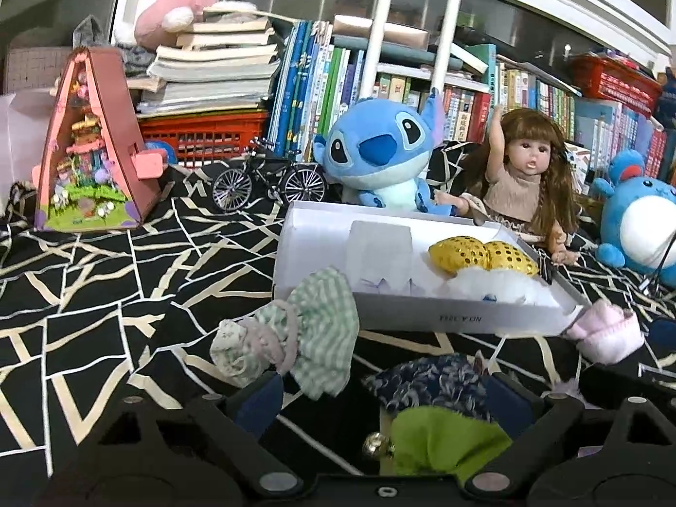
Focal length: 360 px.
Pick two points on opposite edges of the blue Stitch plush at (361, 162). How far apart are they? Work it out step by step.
Physical size ≈ 14.6 cm
Edges: (323, 168), (430, 154)
Apparent size = sqrt((430 - 323)^2 + (168 - 154)^2) = 108 px
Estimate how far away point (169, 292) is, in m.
0.275
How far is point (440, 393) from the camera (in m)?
0.200
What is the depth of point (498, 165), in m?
0.526
